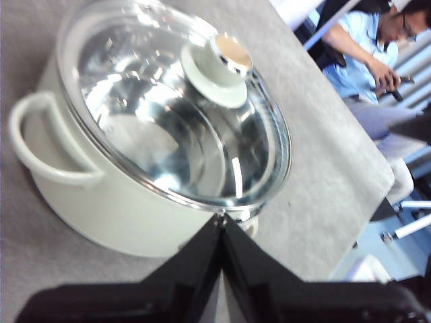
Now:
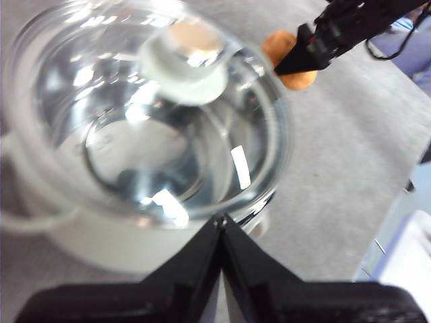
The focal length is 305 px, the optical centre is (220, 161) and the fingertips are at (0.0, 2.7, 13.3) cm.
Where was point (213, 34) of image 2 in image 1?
[246, 51]
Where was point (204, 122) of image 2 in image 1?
[204, 132]
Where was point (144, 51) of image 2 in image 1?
[184, 53]
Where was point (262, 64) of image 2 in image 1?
[268, 93]
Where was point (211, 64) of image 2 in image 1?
[243, 75]
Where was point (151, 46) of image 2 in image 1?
[190, 51]
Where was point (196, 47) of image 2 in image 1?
[231, 58]
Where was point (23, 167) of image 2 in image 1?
[57, 120]
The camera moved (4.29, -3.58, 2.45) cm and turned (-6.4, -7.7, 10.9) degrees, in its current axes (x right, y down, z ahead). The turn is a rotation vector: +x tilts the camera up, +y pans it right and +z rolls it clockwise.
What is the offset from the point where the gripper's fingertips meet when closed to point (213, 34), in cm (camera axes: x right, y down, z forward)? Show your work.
In image 1: (246, 51)
Lens distortion: small
With the camera's turn undone = (246, 51) rotated by (6.4, 7.7, -10.9) degrees = (264, 1)
Shift in x = 264 - 213 = 51 px
Pixels from centre = 264 - 220 = 44 px
Depth = (focal length * move right - pixels from centre * move ahead) / shift = (305 * 4.29 - 44 * 2.45) / 51 = (1308.45 - 107.8) / 51 = 1200.65 / 51 = 23.5 cm
Right of the camera = (x - centre x) * depth / focal length = (213 - 220) * 23.5 / 305 = -0.5 cm
Down from the camera = (y - centre y) * depth / focal length = (34 - 161) * 23.5 / 305 = -9.8 cm
From the fingertips = (right, down, depth) - fingertips = (-0.5, -9.8, 23.5) - (0.0, 2.7, 13.3) = (-0.5, -12.5, 10.2) cm
Between the fingers? no
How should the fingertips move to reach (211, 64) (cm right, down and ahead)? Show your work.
In image 1: (243, 75)
Lens distortion: small
With the camera's turn undone = (243, 75) rotated by (6.4, 7.7, -10.9) degrees = (265, 28)
Shift in x = 265 - 211 = 54 px
Pixels from centre = 265 - 220 = 45 px
Depth = (focal length * move right - pixels from centre * move ahead) / shift = (305 * 4.29 - 45 * 2.45) / 54 = (1308.45 - 110.25) / 54 = 1198.2 / 54 = 22.2 cm
Right of the camera = (x - centre x) * depth / focal length = (211 - 220) * 22.2 / 305 = -0.7 cm
Down from the camera = (y - centre y) * depth / focal length = (64 - 161) * 22.2 / 305 = -7.1 cm
From the fingertips = (right, down, depth) - fingertips = (-0.7, -7.1, 22.2) - (0.0, 2.7, 13.3) = (-0.7, -9.8, 8.9) cm
Between the fingers? no
